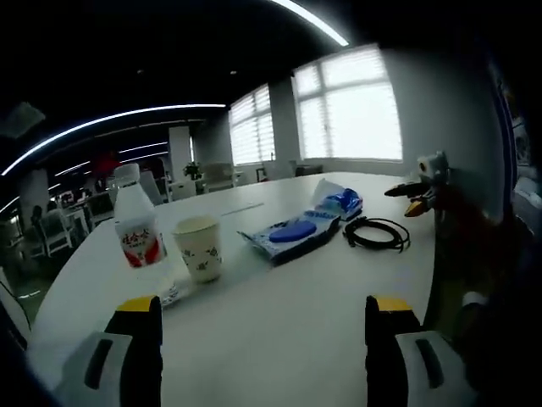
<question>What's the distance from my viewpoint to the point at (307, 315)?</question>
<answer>I'd estimate 16.7 centimetres.</answer>
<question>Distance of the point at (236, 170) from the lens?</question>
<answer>The camera is 466.1 centimetres from the point at (236, 170).</answer>
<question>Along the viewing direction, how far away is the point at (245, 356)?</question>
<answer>That's 12.3 centimetres.</answer>
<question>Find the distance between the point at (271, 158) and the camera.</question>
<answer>That's 364.3 centimetres.</answer>
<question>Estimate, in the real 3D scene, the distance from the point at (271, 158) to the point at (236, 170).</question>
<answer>About 136.5 centimetres apart.</answer>
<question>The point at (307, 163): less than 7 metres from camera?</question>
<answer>yes</answer>
